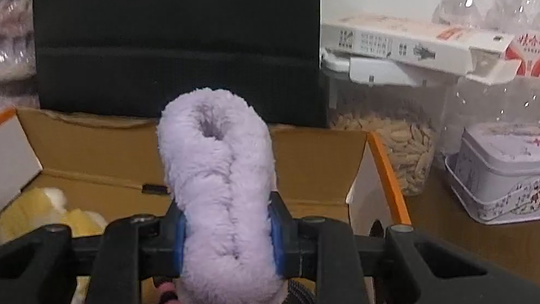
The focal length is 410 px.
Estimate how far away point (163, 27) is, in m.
0.320
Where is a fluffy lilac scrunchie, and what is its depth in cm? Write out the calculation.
Position in the image: (216, 148)
Opposite edges: (179, 206), (268, 195)
Apparent size = √((268 − 179)² + (206 − 195)²) = 90 px
True size ≈ 2.8 cm
Depth = focal length × true size / apparent size = 410 × 2.8 / 90 = 12.8 cm
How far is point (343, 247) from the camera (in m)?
0.082
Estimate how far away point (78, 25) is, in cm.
33.6
